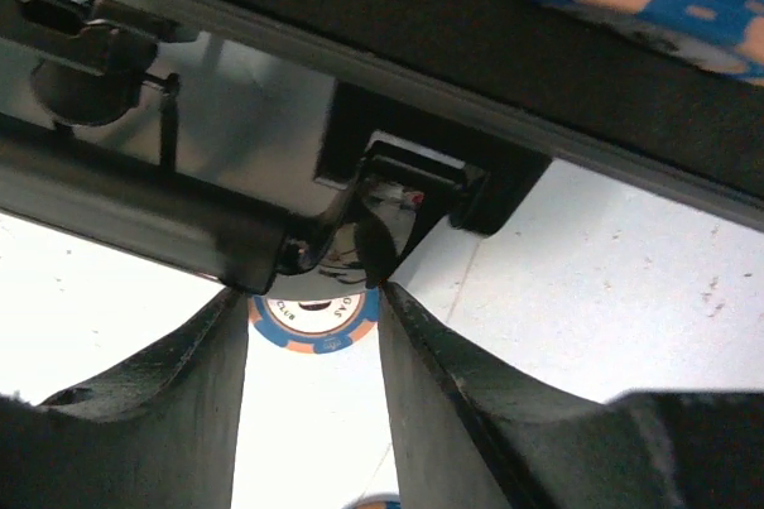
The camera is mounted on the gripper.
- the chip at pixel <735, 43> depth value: 2.3 in
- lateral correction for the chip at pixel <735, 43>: right
